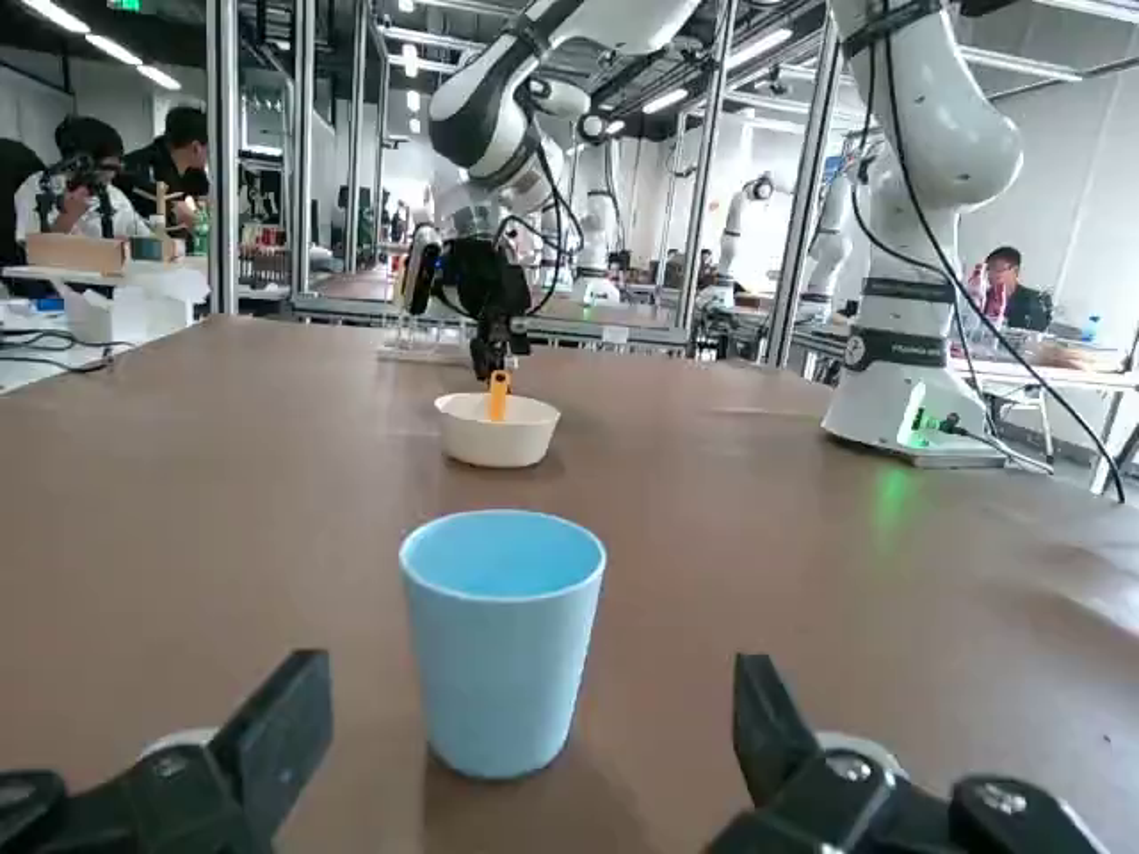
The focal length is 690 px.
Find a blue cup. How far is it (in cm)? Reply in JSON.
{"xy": [506, 644], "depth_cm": 23.7}
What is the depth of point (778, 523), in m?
0.575
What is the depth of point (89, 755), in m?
0.252
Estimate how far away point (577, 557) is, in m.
0.276
